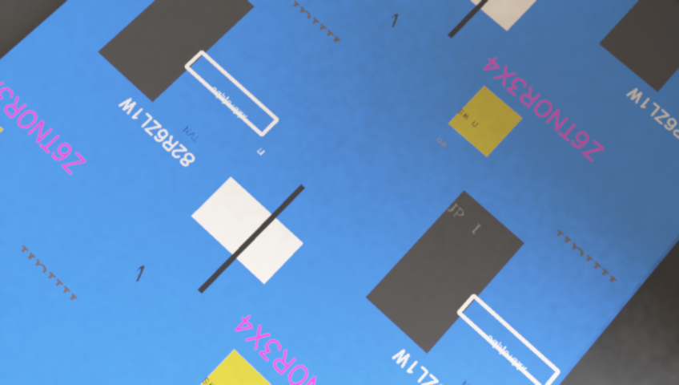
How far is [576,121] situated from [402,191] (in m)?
0.05

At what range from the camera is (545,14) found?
0.823ft

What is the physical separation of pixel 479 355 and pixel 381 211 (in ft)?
0.14

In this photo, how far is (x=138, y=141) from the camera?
235 millimetres

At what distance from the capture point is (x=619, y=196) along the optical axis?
238 mm

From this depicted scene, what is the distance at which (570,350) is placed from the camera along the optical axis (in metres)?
0.23

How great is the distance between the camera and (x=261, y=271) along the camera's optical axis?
0.747ft

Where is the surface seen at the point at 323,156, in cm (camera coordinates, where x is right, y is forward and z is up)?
(-0.4, 23.6, 0.9)

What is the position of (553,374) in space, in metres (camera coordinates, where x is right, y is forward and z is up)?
(0.051, 0.225, -0.043)

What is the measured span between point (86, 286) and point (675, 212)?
14.6cm

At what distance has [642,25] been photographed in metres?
0.25

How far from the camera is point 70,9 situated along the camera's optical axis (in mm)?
243

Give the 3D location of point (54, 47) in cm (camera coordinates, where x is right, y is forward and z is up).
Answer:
(-7.2, 24.0, 3.7)

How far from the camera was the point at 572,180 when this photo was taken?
23.8 cm

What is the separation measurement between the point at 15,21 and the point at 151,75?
47 millimetres

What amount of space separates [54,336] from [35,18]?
0.296 feet

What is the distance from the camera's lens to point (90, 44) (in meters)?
0.24

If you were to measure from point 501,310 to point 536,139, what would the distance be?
0.147ft
